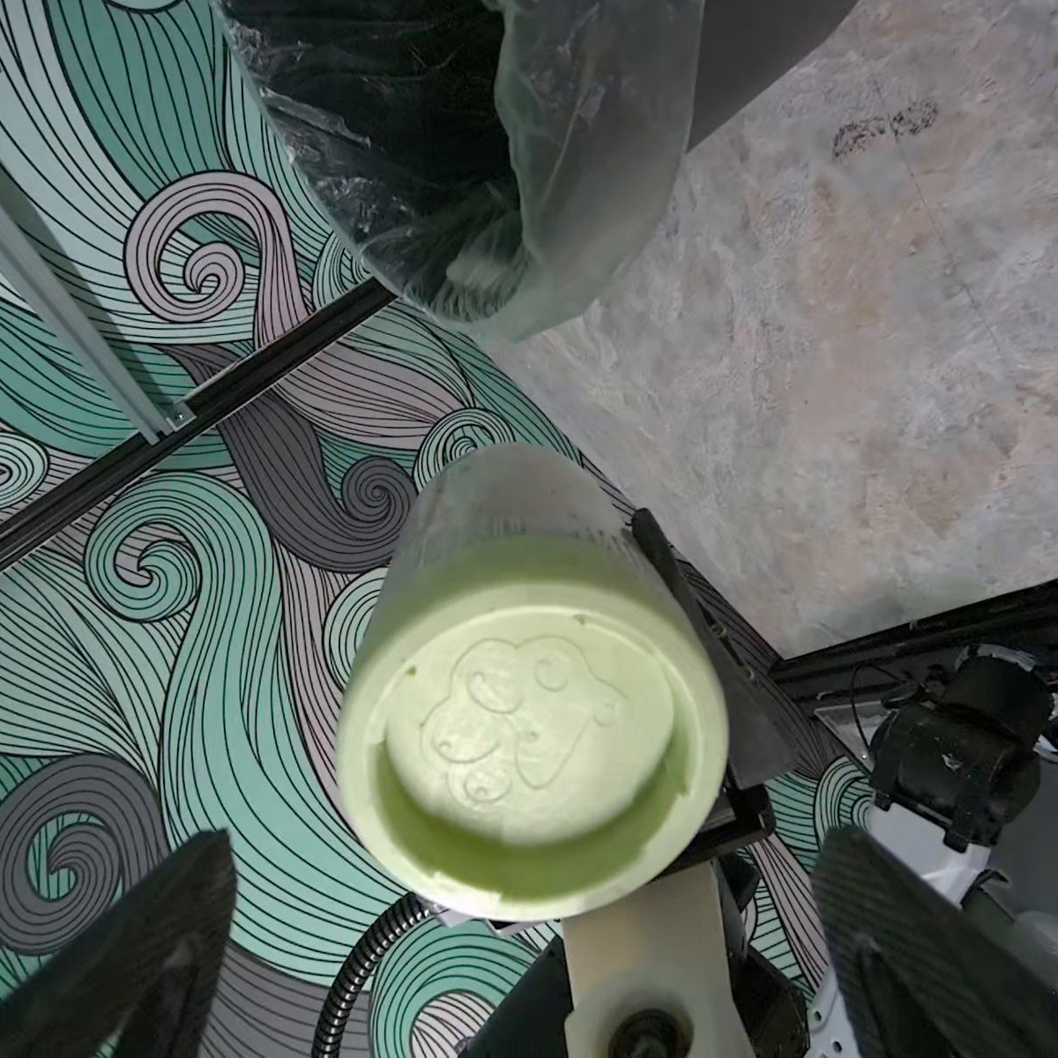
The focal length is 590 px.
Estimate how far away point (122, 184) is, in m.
0.53
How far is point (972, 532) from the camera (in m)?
0.42
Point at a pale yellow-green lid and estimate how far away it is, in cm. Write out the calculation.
Location: (536, 714)
Endpoints: (339, 728), (726, 728)
Size in pixels = 726 - 339 = 387 px
Physical size ≈ 7.4 cm
Depth = focal length × physical size / size in pixels = 590 × 7.4 / 387 = 11.3 cm
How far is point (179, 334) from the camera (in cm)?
69.9
